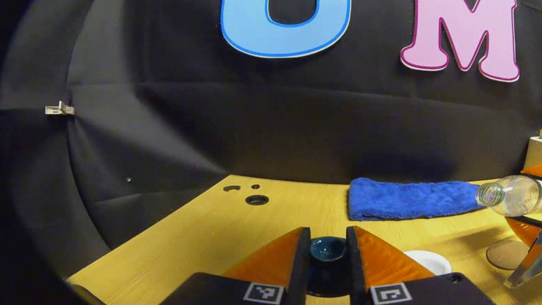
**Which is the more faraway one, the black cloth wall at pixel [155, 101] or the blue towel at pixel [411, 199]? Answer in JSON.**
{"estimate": "black cloth wall"}

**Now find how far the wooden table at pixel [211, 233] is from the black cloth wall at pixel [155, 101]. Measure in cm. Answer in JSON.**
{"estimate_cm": 39.6}

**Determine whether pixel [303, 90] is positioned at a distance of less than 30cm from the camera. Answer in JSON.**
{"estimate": false}

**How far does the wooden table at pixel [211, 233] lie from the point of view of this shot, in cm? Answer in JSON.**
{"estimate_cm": 37.2}

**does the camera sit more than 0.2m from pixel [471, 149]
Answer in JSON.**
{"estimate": true}

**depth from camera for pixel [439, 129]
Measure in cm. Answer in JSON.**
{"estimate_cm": 39.0}

